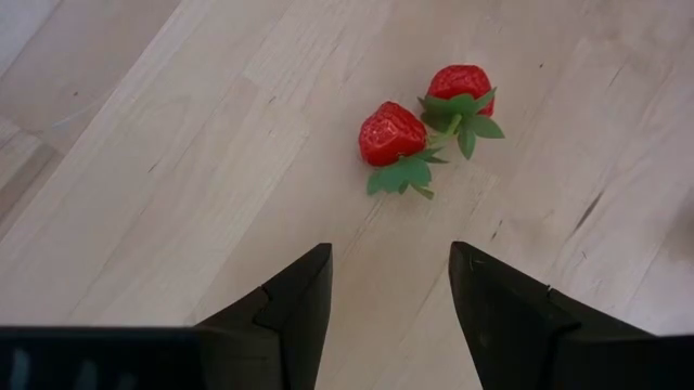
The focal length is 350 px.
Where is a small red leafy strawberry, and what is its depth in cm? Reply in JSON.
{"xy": [457, 102], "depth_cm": 15.4}
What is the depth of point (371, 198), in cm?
17.5
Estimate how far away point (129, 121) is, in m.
0.168
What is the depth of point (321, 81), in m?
0.177
